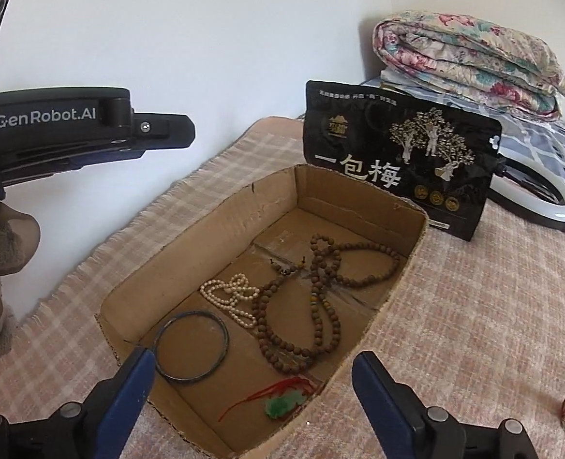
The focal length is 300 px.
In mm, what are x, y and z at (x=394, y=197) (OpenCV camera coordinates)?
(107, -33, 271)

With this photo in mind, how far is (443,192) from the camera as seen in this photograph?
29.8cm

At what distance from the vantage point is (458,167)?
0.910 ft

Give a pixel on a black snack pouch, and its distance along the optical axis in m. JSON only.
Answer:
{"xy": [398, 156], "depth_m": 0.320}

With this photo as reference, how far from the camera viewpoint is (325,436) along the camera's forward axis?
0.568ft

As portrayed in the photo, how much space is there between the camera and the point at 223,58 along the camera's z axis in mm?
467

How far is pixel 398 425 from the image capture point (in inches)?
2.59

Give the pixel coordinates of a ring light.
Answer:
[539,195]

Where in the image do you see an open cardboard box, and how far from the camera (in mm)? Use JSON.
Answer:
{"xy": [132, 292], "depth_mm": 228}

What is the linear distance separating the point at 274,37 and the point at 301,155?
311 millimetres

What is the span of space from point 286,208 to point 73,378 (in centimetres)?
30.4

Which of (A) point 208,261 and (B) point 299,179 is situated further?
(B) point 299,179

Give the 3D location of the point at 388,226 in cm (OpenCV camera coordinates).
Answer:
(10.7, -0.6, 29.0)

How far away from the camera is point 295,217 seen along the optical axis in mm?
349

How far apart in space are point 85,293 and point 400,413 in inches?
13.99

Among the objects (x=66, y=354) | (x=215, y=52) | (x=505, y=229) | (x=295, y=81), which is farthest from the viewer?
(x=295, y=81)

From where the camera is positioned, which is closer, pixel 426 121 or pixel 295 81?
pixel 426 121

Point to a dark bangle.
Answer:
(191, 347)

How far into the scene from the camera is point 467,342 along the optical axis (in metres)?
0.214

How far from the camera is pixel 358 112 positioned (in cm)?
32.2

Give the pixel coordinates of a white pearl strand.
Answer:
[231, 294]

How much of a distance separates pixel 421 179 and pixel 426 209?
0.115 ft
